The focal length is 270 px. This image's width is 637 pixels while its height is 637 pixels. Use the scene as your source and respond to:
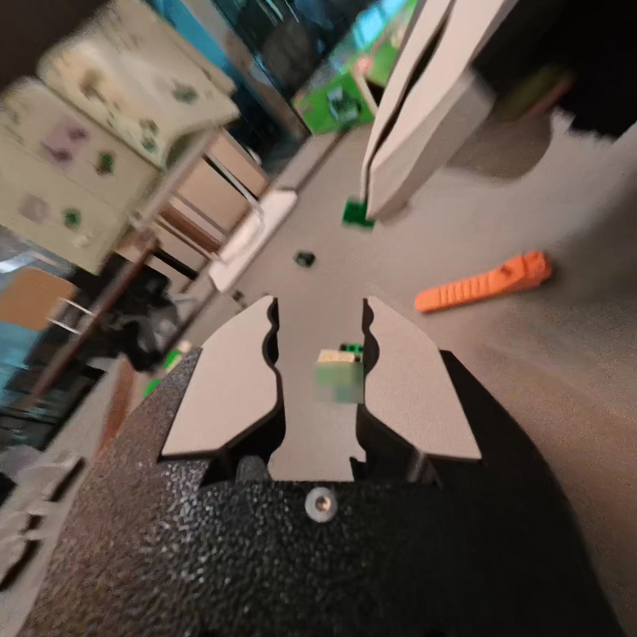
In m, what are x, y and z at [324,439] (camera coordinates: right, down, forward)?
(0.005, 0.084, 0.186)

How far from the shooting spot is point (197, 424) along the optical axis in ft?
0.221

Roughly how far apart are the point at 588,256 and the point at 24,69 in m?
0.642

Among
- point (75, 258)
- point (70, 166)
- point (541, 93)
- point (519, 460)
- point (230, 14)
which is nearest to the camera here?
point (519, 460)

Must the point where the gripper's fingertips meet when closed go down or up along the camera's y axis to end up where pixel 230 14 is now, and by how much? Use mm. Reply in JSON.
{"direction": "up", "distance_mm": 4101}

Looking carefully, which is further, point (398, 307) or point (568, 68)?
point (398, 307)

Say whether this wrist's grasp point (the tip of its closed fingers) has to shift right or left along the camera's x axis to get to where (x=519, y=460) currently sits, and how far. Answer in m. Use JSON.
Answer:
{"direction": "right", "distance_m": 0.045}

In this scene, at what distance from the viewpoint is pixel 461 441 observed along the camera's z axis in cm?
6.5

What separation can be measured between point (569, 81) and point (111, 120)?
50.3cm

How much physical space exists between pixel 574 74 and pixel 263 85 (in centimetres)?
412.1

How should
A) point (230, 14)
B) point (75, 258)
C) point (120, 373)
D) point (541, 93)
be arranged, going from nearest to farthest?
point (541, 93), point (75, 258), point (120, 373), point (230, 14)

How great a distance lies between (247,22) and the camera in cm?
364.2

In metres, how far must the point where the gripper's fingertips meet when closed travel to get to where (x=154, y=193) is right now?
0.405

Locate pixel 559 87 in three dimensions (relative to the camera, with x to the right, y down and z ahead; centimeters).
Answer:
(7.3, -7.0, 8.1)

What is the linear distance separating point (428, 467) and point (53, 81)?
59.4cm

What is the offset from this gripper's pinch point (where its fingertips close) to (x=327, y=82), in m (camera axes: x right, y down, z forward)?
(0.014, -0.363, 0.277)

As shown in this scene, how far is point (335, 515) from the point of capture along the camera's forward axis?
0.049 m

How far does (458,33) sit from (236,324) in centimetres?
11.8

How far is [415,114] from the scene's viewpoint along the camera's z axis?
0.300ft

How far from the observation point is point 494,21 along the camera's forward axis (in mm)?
69

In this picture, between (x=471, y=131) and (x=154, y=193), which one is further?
(x=154, y=193)

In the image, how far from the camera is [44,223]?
0.377m

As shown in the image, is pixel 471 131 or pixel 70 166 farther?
pixel 70 166

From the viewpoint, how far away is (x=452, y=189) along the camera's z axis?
9.01 inches

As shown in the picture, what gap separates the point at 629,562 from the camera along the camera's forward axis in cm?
8.7

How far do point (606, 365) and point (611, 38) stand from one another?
0.113 metres

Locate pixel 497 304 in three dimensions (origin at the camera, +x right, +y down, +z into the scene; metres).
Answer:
(0.104, -0.008, 0.156)
